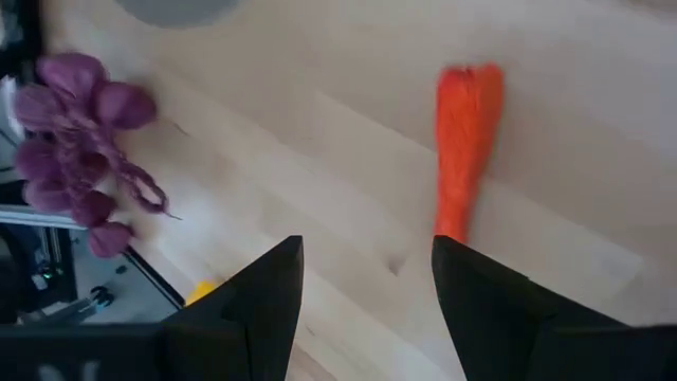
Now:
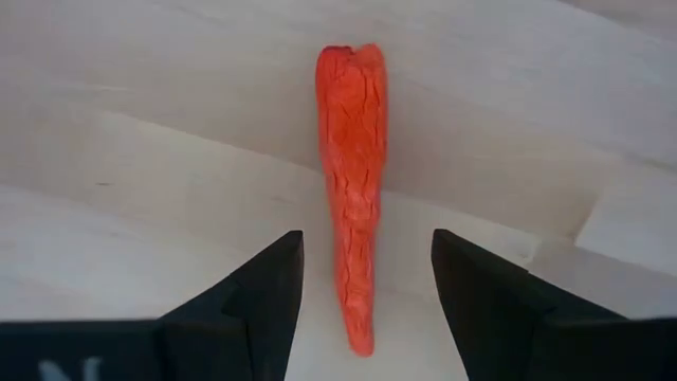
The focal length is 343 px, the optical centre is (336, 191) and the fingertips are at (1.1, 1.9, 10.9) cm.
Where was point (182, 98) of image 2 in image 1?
[360, 89]
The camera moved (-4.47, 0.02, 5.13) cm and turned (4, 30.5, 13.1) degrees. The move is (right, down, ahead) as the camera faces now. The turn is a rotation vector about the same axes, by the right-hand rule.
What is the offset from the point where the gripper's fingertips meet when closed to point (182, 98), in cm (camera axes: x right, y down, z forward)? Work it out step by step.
Match in image 1: (360, 89)
Lens distortion: small
Corrected for the turn = (360, 89) rotated by (-4, -30.5, -13.1) degrees = (143, 123)
Shift in x = 143 - 182 = -39 px
Pixels from centre = 143 - 336 = -193 px
Depth = (focal length · move right - pixels from centre · move ahead) / shift = (343 · (-4.47) - (-193) · 5.13) / (-39) = (-1533.21 - (-990.09)) / (-39) = -543.12 / (-39) = 13.9 cm
Right of the camera = (x - centre x) · depth / focal length = (182 - 336) · 13.9 / 343 = -6.2 cm
Down from the camera = (y - centre y) · depth / focal length = (98 - 191) · 13.9 / 343 = -3.8 cm
From the fingertips = (right, down, depth) - fingertips = (-6.2, -3.8, 13.9) - (1.1, 1.9, 10.9) = (-7.3, -5.7, 3.0) cm
If I closed now, would that point be between the fingertips? no
